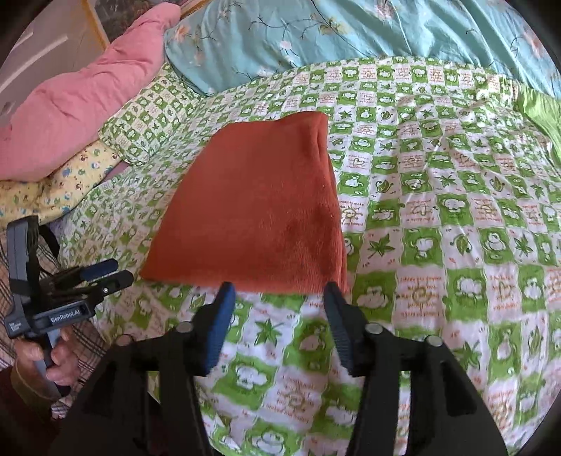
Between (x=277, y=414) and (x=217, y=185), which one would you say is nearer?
(x=277, y=414)

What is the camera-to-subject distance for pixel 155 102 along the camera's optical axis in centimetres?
53.3

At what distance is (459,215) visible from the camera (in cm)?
15.9

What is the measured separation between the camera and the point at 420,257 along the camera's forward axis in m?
0.153

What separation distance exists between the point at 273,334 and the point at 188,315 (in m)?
0.095

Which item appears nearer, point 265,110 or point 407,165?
point 407,165

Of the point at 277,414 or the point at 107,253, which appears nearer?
the point at 277,414

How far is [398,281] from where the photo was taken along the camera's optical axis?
0.153 metres

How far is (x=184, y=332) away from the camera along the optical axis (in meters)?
0.074

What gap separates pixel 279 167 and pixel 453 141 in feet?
0.893

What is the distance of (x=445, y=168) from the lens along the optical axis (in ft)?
0.673

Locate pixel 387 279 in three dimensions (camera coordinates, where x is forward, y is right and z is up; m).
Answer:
(0.160, 0.091, -0.040)

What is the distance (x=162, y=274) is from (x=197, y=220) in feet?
0.252

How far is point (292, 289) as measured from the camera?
0.164 metres

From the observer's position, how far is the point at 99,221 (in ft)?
1.424

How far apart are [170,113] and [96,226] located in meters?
0.432

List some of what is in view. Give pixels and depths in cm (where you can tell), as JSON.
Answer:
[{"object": "pink pillow", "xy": [77, 98]}, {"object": "orange garment", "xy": [256, 210], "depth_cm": 21.4}]

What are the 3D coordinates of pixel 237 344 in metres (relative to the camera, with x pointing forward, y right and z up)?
(0.167, -0.036, -0.098)
